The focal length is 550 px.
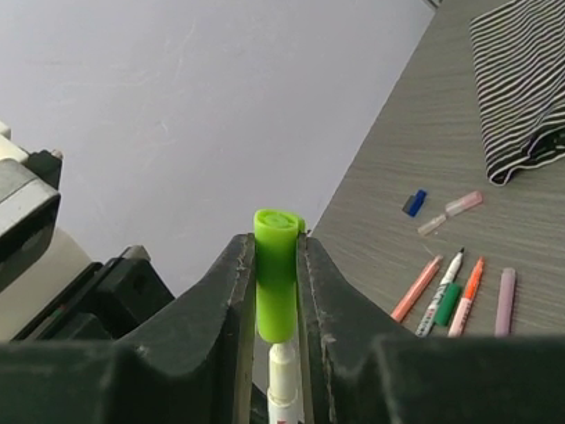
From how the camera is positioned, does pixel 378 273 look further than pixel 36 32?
No

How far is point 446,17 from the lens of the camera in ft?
2.664

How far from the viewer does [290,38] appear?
0.810 meters

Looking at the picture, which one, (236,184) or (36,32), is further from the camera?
(236,184)

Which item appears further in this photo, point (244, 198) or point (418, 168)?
point (244, 198)

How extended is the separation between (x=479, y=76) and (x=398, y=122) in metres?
0.146

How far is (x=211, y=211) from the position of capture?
79.7cm

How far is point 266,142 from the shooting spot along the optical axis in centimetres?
81.7

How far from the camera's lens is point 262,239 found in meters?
0.143

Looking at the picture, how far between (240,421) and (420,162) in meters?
0.614

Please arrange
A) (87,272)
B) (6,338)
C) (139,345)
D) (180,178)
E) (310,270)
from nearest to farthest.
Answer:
(139,345) → (310,270) → (6,338) → (87,272) → (180,178)

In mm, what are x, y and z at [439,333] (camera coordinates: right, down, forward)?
(147, 113, 517)

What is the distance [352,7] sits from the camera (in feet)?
2.772

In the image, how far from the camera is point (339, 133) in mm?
863

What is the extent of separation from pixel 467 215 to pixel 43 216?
0.467 metres

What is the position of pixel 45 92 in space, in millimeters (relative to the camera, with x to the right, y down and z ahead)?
(-306, -155, 689)

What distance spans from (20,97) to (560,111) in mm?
621

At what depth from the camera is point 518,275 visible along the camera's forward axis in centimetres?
47.8

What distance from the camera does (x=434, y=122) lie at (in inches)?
27.51

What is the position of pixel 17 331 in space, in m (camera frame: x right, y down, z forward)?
(-0.097, 0.044, 0.201)

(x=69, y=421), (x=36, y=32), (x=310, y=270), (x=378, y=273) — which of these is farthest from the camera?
(x=36, y=32)

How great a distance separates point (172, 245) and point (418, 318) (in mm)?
379

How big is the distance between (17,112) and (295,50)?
0.401 metres
